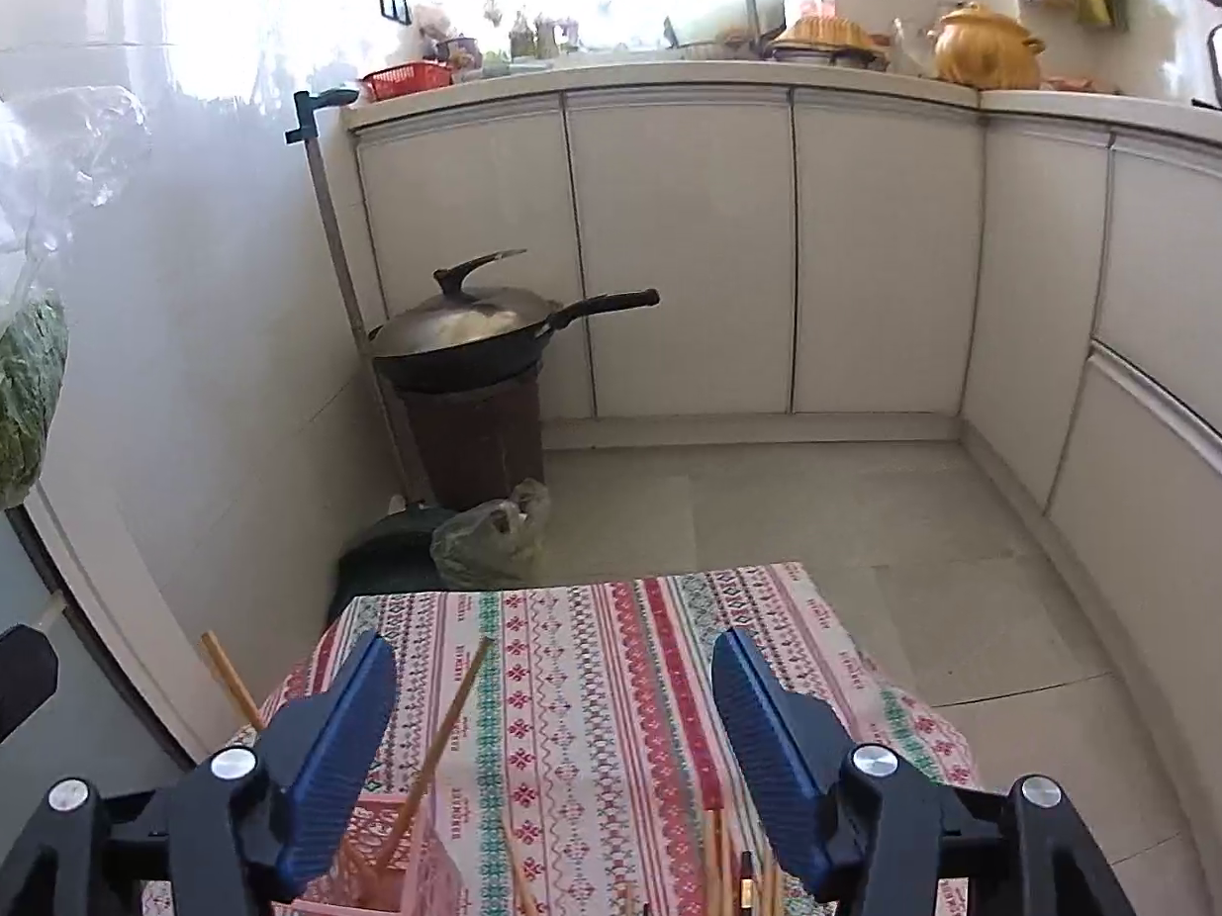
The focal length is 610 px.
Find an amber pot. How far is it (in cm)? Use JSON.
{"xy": [981, 48], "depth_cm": 66.1}
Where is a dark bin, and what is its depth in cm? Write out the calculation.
Position in the image: (480, 441)
Edges: (417, 451), (540, 429)
Span in pixels = √((540 − 417)² + (451 − 429)²) = 125 px
Physical span ≈ 21.5 cm
Distance = focal length × physical span ÷ span in pixels = 610 × 21.5 ÷ 125 = 104.9 cm
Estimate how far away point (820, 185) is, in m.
0.924
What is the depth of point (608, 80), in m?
0.873
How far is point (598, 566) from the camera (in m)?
1.003
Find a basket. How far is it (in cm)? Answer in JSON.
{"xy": [420, 75], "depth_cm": 97.7}
